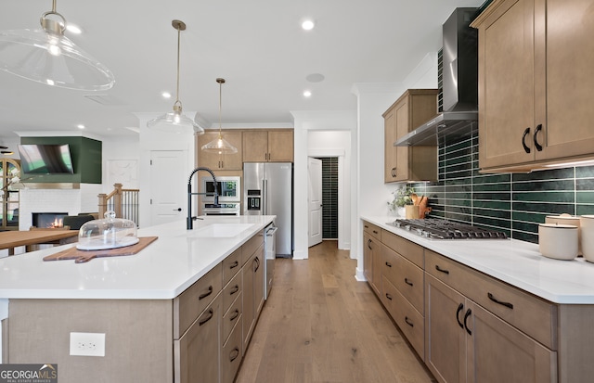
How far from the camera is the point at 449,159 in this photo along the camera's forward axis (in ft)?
8.05

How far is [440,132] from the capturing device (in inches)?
81.9

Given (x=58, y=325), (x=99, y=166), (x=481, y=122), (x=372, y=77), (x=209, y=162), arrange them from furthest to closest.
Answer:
(x=99, y=166)
(x=209, y=162)
(x=372, y=77)
(x=481, y=122)
(x=58, y=325)

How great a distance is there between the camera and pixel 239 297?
5.31ft

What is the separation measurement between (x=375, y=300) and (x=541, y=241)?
1.89m

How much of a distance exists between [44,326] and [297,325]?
1.83 meters

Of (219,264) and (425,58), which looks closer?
(219,264)

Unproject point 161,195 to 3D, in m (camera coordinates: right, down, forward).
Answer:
(-2.59, 0.07, 4.80)

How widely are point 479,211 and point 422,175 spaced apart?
75 centimetres

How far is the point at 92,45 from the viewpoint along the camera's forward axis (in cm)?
252

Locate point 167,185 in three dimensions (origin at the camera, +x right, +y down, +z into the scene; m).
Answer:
(-2.46, -0.12, 4.80)

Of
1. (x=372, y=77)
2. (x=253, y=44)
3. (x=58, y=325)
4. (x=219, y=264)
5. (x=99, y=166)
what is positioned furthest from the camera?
(x=99, y=166)

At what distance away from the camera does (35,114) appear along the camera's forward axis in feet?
15.9

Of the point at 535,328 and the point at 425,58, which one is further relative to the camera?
the point at 425,58

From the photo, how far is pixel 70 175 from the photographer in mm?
6207

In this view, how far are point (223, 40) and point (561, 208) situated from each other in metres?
2.85

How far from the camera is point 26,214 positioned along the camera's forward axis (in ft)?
20.9

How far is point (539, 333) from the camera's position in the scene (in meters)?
0.84

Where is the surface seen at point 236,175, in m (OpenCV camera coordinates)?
(-1.19, -0.31, 4.95)

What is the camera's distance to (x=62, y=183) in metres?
6.21

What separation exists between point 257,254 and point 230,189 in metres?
2.90

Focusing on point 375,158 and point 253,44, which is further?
point 375,158

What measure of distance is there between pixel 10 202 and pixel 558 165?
10.3m
